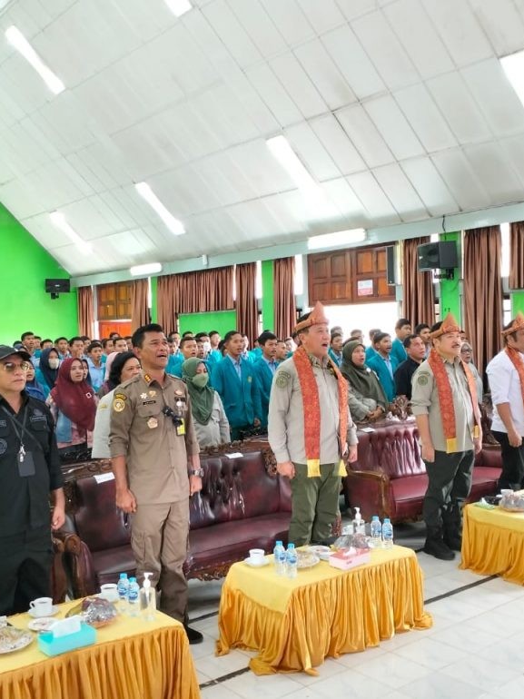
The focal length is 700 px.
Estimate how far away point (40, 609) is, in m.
2.816
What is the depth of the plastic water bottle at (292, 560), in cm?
336.3
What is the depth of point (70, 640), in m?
2.516
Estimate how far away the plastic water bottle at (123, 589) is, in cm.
301.0
